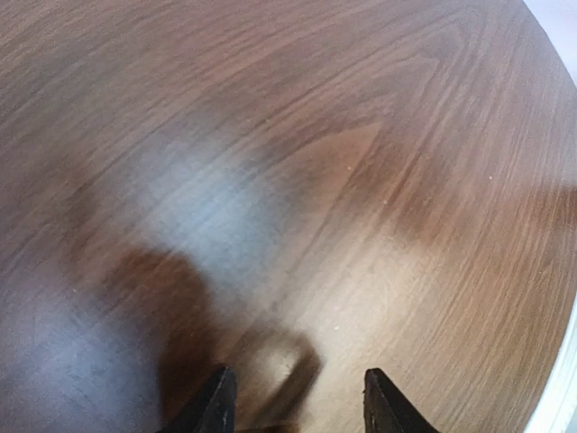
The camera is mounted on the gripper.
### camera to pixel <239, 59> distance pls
around 11.0 cm

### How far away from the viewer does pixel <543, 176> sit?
around 20.2 cm

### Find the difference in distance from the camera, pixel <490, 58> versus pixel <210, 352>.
around 9.9 cm

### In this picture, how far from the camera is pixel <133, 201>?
around 9.1 cm

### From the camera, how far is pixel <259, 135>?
around 11.0 cm

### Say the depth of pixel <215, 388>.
around 7.7 cm

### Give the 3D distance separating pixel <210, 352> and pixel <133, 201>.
around 5.7 cm

